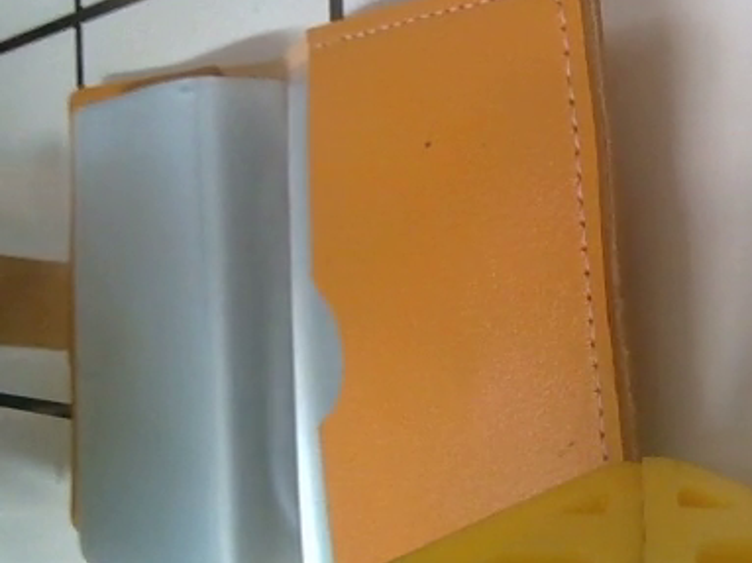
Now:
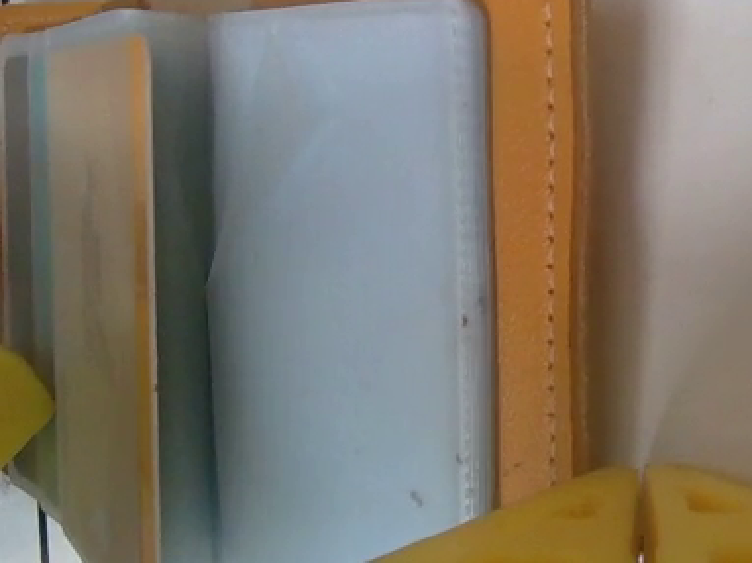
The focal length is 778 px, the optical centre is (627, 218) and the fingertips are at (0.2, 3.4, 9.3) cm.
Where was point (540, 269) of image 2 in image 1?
[576, 253]
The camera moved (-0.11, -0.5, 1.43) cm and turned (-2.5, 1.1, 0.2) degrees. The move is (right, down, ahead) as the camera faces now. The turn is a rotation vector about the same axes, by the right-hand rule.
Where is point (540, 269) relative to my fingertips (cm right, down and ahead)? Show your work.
Match in image 1: (576, 253)
Lens distortion: small
Corrected for the turn = (576, 253) rotated by (2.5, -1.1, -0.2) degrees = (561, 219)
Parallax in y = 219 - 269 = -50 px
Pixels from centre = 219 - 218 = 1 px
Depth = (focal length * move down - pixels from centre * move ahead) / parallax = (778 * (-0.5) - 1 * 1.43) / (-50) = (-389 - 1.43) / (-50) = -390.43 / (-50) = 7.8 cm
Right of the camera = (x - centre x) * depth / focal length = (540 - 627) * 7.8 / 778 = -0.9 cm
Down from the camera = (y - centre y) * depth / focal length = (269 - 218) * 7.8 / 778 = 0.5 cm
Offset = (right, down, depth) - fingertips = (-0.9, 0.5, 7.8) - (0.2, 3.4, 9.3) = (-1.1, -2.9, -1.5) cm
If I closed now, would that point be between the fingertips? no
